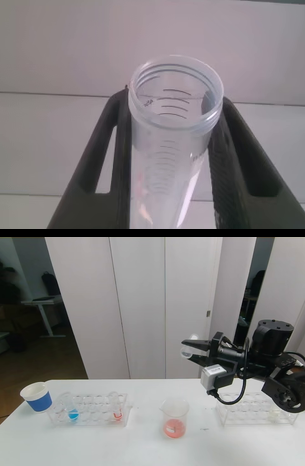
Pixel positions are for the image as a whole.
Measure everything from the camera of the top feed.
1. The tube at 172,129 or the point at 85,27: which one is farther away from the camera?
The point at 85,27
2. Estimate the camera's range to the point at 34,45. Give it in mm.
1116 mm
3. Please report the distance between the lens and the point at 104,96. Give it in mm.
1229 mm
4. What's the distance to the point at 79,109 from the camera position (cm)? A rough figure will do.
118 cm
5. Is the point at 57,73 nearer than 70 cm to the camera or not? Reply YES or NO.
NO
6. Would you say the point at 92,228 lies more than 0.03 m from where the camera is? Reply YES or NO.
YES
